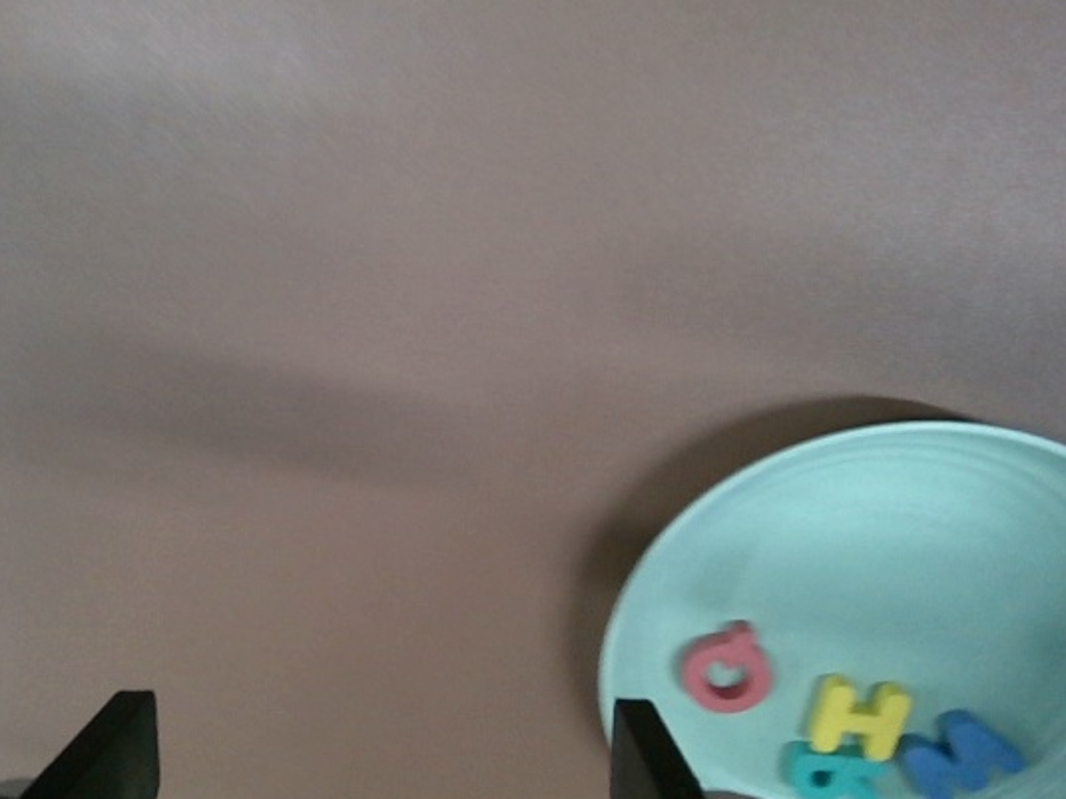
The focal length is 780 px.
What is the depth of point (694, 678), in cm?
29.9
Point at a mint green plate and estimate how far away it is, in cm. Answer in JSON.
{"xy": [887, 554], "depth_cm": 28.2}
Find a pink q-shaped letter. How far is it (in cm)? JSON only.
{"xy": [732, 646], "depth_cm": 29.2}
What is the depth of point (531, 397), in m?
0.281
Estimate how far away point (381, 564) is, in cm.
31.3
